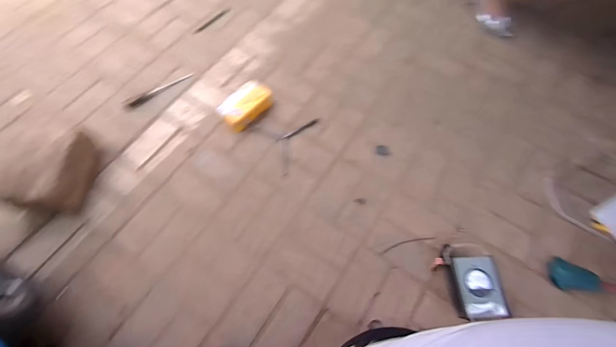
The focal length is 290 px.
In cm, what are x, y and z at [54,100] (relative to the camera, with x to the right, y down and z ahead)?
(-90.7, -26.1, 105.5)

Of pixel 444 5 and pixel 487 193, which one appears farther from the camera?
pixel 444 5

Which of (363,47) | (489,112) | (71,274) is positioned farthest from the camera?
(363,47)

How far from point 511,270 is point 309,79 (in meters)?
0.88

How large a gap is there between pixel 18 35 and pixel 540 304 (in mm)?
2005

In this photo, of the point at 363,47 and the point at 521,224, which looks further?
the point at 363,47

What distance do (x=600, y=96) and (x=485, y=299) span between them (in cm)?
82.0

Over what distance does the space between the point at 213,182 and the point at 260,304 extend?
0.38 metres

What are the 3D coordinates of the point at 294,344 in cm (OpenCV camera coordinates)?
(-3.3, 41.5, 71.8)

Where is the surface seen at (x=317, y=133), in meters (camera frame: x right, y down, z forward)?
(0.030, -0.132, 0.969)

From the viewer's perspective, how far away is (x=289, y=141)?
950 mm

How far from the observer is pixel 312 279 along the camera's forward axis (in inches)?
31.15

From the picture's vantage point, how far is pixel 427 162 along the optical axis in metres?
0.91

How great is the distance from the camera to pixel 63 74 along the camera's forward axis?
3.598 feet

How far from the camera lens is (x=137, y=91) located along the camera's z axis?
3.392 ft

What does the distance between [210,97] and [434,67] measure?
0.82 meters

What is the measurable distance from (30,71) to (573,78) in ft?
6.35

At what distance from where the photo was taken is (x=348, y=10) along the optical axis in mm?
1133

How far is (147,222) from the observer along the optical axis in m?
0.86

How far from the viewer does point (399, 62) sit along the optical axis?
42.92 inches

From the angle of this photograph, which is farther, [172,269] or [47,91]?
[47,91]

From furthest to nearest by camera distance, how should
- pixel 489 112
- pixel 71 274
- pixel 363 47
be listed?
pixel 363 47, pixel 489 112, pixel 71 274

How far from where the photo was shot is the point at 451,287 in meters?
0.75
